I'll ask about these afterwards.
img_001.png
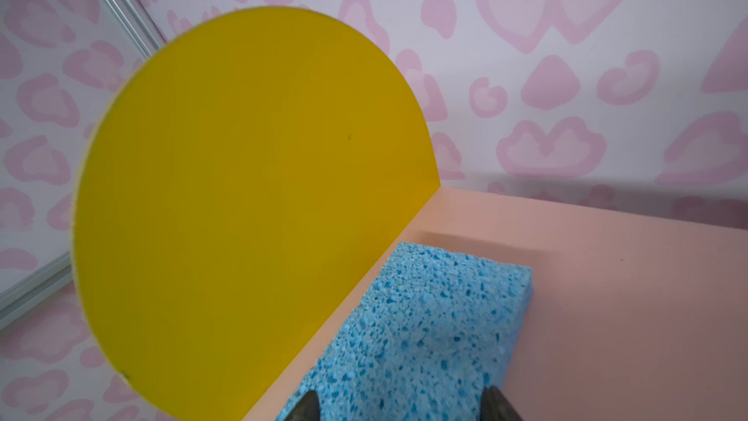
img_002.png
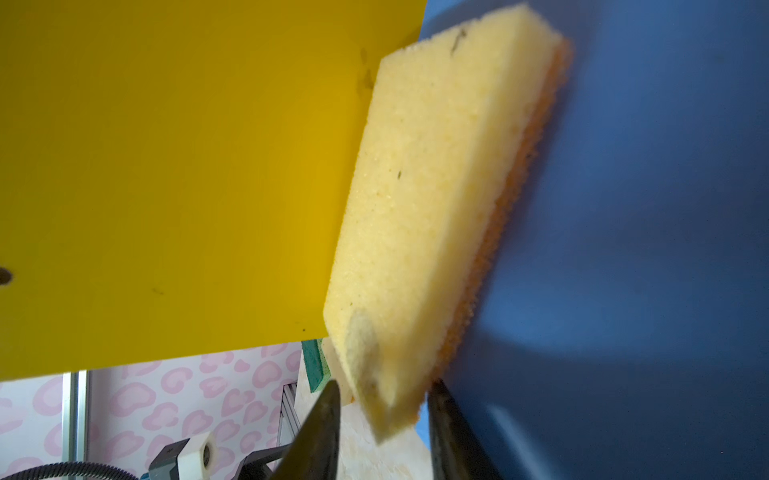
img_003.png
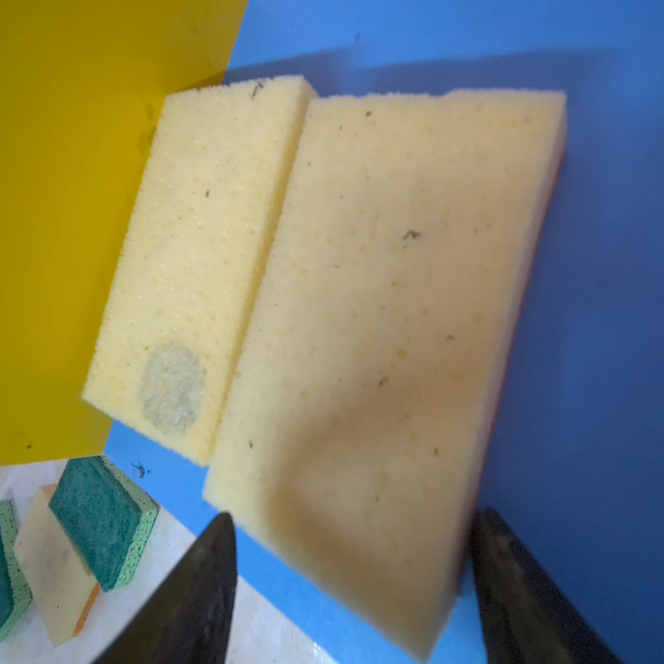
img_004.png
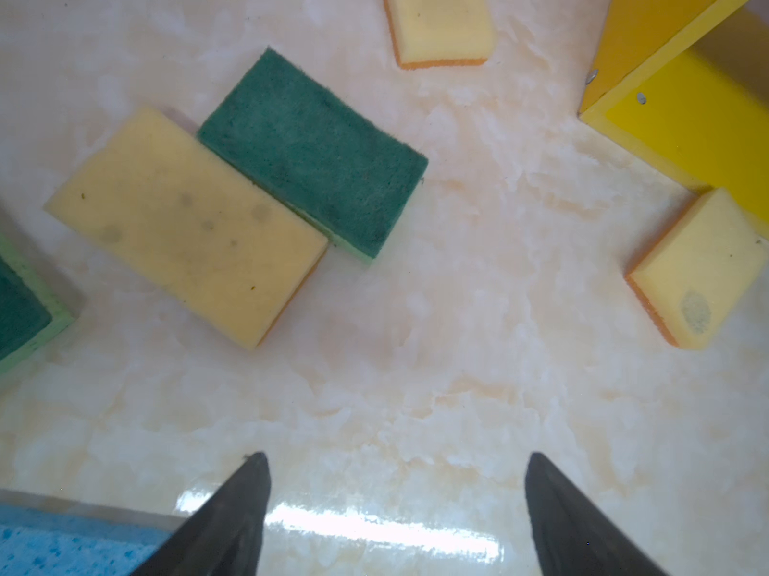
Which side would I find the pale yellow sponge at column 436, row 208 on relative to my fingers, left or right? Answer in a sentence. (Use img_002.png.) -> I'd say right.
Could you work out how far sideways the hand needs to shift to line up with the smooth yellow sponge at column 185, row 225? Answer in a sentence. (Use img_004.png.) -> I'd say 4.1 inches left.
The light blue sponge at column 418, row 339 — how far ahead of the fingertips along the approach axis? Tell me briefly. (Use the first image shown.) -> About 0.9 inches, forward only.
